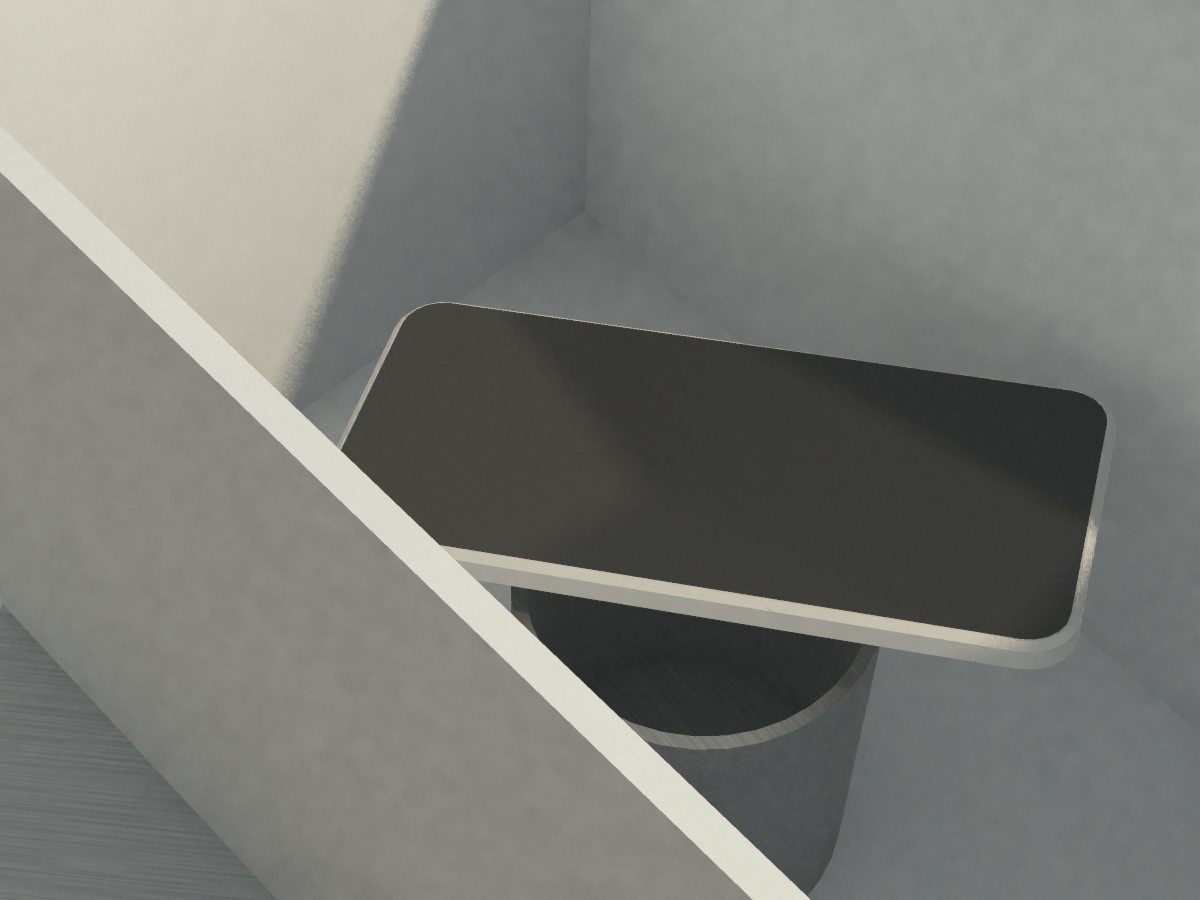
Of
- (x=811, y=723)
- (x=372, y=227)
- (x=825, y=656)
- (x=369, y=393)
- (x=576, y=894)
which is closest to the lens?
(x=576, y=894)

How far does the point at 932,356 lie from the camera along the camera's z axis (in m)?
0.644

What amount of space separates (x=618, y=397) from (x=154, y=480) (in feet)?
0.380

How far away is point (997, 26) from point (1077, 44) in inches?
0.87

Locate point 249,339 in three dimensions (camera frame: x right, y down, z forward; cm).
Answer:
(-8.7, -2.7, 65.8)

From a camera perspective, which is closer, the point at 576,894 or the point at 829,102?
the point at 576,894

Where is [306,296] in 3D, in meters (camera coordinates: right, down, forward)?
(-0.073, -0.038, 0.664)

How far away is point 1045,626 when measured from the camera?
0.519m

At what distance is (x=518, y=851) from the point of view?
46.0 cm

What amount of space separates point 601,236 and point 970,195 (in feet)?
0.536

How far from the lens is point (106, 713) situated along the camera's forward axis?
2.127 ft

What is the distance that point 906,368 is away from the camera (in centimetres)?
57.5

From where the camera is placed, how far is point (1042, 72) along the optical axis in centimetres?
54.8

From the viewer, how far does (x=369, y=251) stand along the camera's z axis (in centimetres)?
67.2

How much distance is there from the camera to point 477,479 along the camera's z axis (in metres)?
0.556

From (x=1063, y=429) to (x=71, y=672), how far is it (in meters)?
0.252

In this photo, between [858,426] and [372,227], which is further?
[372,227]

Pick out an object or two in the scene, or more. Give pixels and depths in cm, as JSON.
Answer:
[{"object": "phone", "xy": [743, 480], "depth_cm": 55.2}]
